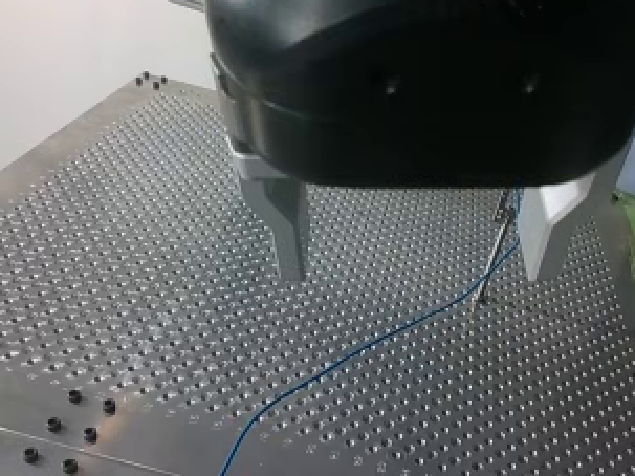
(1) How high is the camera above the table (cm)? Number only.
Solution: 43.4
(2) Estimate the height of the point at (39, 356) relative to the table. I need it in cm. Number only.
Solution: 0.0
